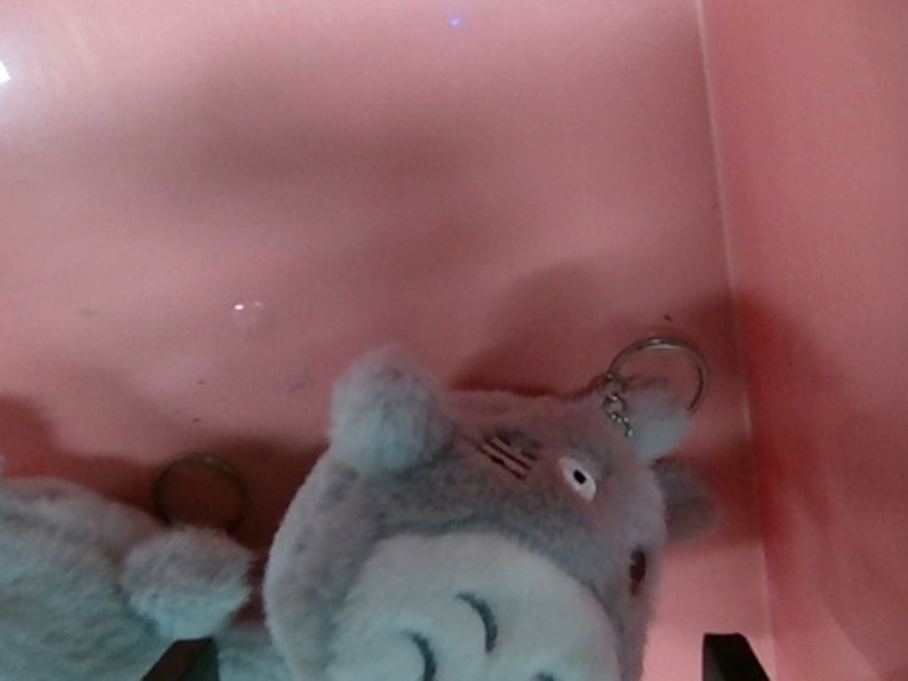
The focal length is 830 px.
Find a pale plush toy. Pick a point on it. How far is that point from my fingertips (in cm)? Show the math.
Where the fingertips would meet: at (461, 652), depth: about 16.4 cm
Pale plush toy: at (464, 562), depth: about 14.7 cm
Ahead = object depth - fingertip depth = 14.7 - 16.4 = -1.7 cm
Right of the fingertips: about 0.2 cm
Down from the fingertips: about -2.2 cm
Total distance = sqrt(ahead^2 + right^2 + down^2) = sqrt((-1.7)^2 + 0.2^2 + (-2.2)^2) = 2.8 cm
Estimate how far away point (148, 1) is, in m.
0.164
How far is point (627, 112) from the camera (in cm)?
17.4
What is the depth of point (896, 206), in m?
0.107
